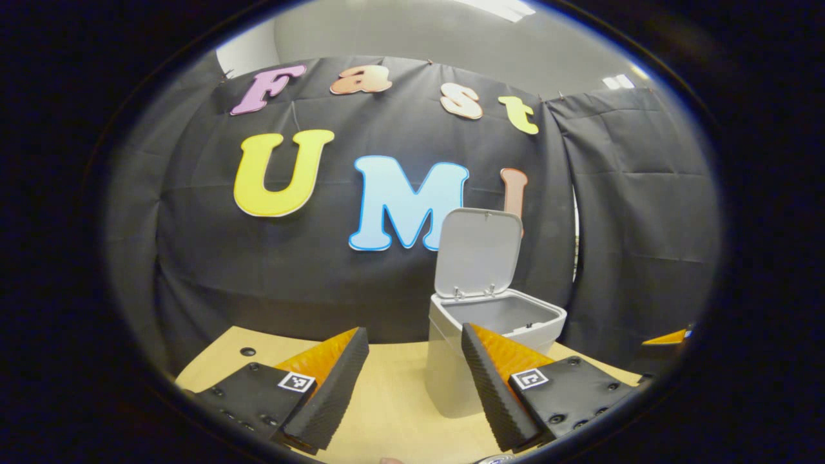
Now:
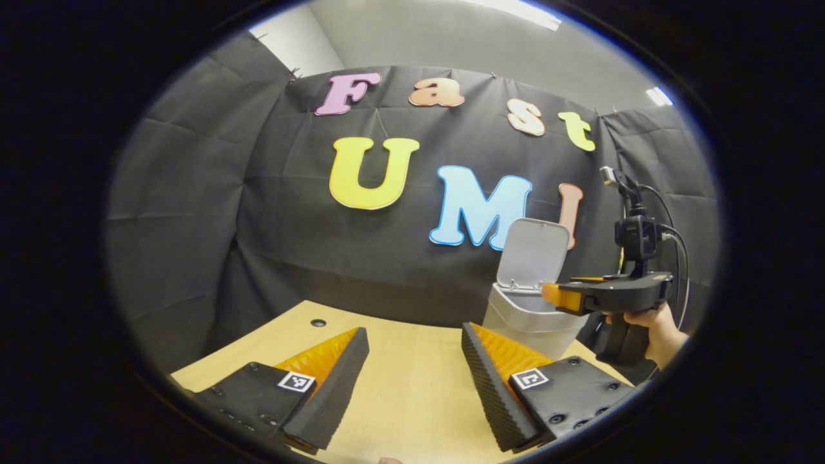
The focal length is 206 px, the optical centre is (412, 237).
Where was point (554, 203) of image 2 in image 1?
[496, 191]
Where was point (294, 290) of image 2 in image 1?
[221, 316]
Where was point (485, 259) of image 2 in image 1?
[419, 264]
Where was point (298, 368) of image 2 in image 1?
on the gripper
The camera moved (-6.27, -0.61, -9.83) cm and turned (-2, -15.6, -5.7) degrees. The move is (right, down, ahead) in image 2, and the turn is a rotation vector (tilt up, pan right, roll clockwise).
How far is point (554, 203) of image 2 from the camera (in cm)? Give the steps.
Same point in image 1: (496, 191)
Lens distortion: too large to triangulate
Estimated depth ≈ 50.9 cm
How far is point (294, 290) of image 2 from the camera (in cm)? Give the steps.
Same point in image 1: (221, 316)
Lens distortion: too large to triangulate
Estimated depth ≈ 57.5 cm
